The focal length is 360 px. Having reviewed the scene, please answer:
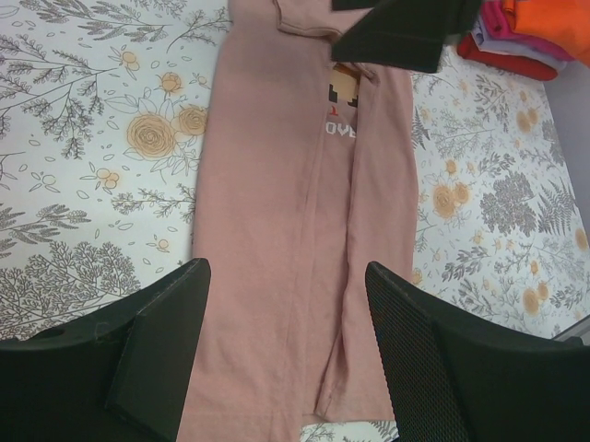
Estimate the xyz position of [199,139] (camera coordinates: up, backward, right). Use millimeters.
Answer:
(77, -326, -80)

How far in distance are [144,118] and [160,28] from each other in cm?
9.2

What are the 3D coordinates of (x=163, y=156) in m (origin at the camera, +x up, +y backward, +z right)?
(0.058, -0.308, -0.106)

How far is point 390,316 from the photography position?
111 millimetres

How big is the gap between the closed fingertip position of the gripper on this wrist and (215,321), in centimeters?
17.7

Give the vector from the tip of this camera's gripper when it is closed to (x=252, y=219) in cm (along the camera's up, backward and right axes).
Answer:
(2.2, -18.7, -3.2)

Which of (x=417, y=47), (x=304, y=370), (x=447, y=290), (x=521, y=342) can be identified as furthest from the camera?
(x=447, y=290)

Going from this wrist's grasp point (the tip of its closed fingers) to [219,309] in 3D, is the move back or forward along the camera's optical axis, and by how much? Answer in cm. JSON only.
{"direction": "forward", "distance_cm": 15.8}

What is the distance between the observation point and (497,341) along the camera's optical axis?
2.64 inches

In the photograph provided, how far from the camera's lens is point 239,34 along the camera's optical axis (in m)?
0.364

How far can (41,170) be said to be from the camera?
0.861 ft

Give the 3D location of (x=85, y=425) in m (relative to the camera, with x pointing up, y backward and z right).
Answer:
(-0.037, -0.066, -0.037)

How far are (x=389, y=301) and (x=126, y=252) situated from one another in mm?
230

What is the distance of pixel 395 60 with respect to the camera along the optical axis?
0.874 ft

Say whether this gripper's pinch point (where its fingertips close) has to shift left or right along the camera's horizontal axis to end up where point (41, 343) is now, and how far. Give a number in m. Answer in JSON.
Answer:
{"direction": "left", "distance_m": 0.042}

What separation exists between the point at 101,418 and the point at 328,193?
333 millimetres

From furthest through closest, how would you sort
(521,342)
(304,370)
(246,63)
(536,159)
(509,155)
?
(536,159) → (509,155) → (246,63) → (304,370) → (521,342)

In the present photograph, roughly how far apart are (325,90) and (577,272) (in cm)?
55.2

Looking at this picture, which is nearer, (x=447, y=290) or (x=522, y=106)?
(x=447, y=290)

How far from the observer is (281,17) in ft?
1.272

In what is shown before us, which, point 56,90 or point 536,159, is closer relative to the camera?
point 56,90

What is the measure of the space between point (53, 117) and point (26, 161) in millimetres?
40

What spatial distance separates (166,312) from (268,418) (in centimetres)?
25.4

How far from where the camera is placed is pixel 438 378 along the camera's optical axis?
75mm

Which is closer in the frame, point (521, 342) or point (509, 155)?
point (521, 342)

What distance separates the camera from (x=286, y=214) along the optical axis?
355mm

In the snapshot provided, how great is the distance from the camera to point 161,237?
29.5 cm
